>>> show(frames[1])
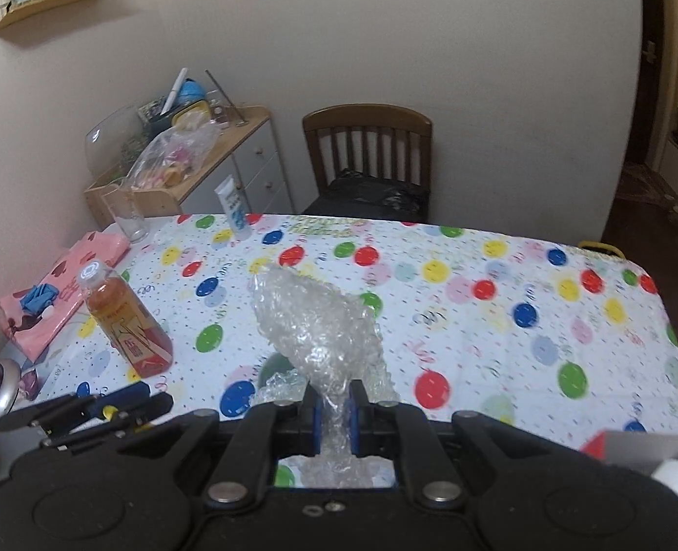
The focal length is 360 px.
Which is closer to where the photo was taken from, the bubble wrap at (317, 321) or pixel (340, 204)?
The bubble wrap at (317, 321)

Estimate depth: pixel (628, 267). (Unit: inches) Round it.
About 19 in

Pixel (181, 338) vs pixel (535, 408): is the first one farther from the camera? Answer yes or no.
Yes

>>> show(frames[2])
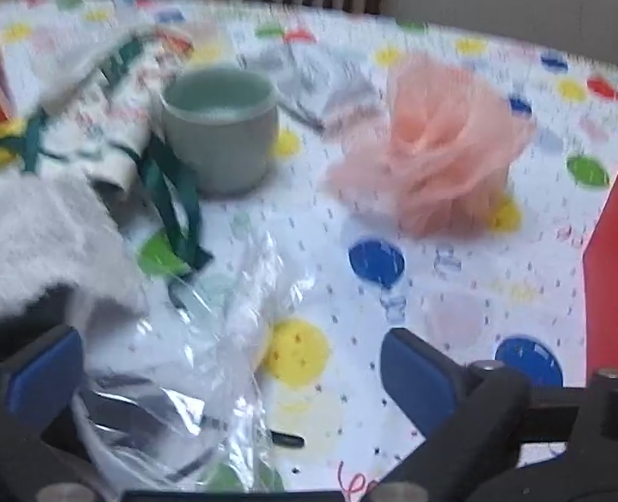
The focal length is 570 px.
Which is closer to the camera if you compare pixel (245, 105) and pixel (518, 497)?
Pixel (518, 497)

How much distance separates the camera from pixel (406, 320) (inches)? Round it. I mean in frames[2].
About 13 in

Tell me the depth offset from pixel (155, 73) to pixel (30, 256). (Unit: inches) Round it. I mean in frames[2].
About -4 in

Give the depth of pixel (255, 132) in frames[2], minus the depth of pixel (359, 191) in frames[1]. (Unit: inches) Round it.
-32 in

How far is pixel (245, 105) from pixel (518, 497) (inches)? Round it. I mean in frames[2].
About 16 in

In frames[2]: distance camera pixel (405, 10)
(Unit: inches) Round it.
About 51 in

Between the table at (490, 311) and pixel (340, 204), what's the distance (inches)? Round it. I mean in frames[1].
About 30 in

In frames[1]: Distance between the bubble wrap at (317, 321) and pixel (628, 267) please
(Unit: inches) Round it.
About 24 in

